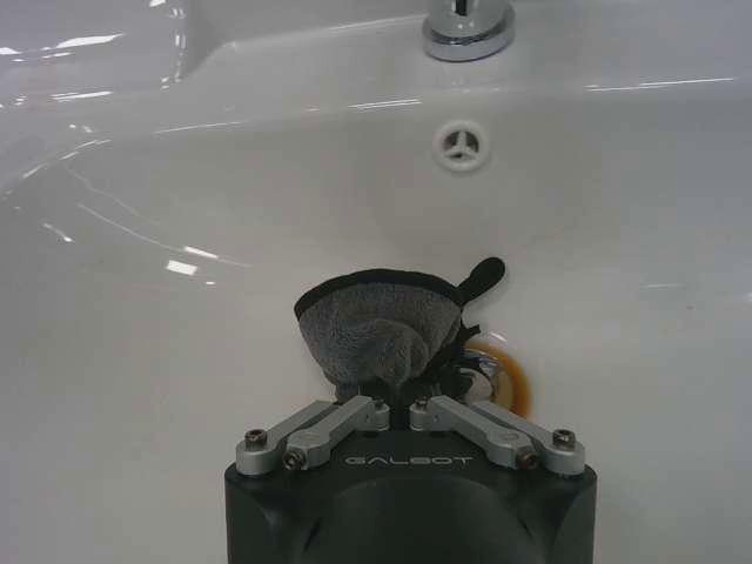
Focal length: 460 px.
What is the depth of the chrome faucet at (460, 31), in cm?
24.3
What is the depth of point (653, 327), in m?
0.244
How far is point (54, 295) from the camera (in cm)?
29.9
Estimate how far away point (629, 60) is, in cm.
21.7
